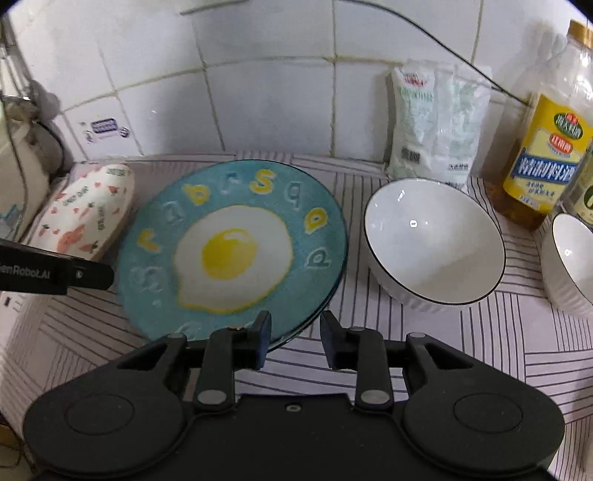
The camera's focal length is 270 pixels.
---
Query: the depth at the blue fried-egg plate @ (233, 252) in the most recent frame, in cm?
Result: 23.2
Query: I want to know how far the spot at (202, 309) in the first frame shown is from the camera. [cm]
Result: 20.3
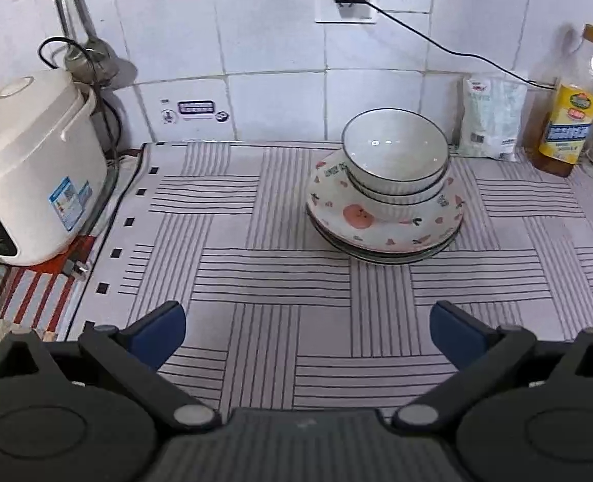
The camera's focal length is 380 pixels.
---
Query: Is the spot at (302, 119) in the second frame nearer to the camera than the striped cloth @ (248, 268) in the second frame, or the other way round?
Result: striped cloth @ (248, 268) in the second frame
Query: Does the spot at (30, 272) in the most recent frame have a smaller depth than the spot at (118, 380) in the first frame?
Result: no
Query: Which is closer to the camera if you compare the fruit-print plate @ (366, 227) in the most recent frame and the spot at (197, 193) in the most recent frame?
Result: fruit-print plate @ (366, 227) in the most recent frame
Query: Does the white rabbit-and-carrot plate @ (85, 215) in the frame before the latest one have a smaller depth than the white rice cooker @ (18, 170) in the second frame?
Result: yes
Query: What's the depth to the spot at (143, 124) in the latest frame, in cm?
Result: 59.3
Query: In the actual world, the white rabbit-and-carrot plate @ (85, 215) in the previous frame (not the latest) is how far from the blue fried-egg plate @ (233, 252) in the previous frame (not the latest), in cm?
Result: 25.4
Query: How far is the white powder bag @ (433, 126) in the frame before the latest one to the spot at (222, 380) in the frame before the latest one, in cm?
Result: 26.7
